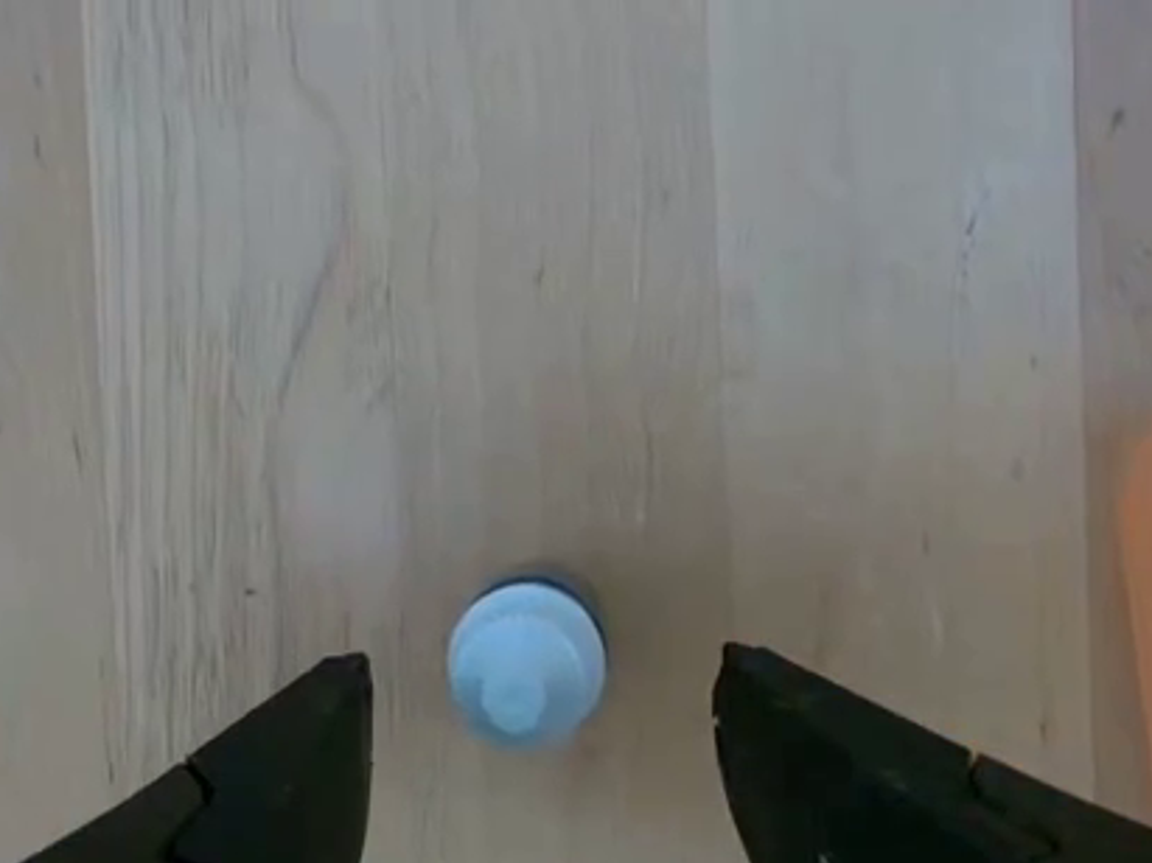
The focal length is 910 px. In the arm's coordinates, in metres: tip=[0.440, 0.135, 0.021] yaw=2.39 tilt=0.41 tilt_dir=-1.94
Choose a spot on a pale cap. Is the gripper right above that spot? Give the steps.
Pale cap: pixel (525, 668)
Going straight down, the gripper lands at: (537, 672)
Gap right in the image ≈ 0.001 m
Gap up in the image ≈ 0.004 m
Image right, in the arm's axes = (cos(yaw), sin(yaw)) = (cos(2.39), sin(2.39)) = (-0.731, 0.683)
Image up, in the arm's axes = (-sin(yaw), cos(yaw)) = (-0.683, -0.731)
Move = gap right × image right + gap up × image up = 0.001 × (-0.731, 0.683) + 0.004 × (-0.683, -0.731) = (-0.003, -0.002) m
Target = tip + move = (0.440, 0.135) + (-0.003, -0.002) = (0.437, 0.133) m
Length of the move = √((-0.003)² + (-0.002)²) = 0.004 m
Lined up (within 0.02 m)? 0.004 < 0.02, so yes
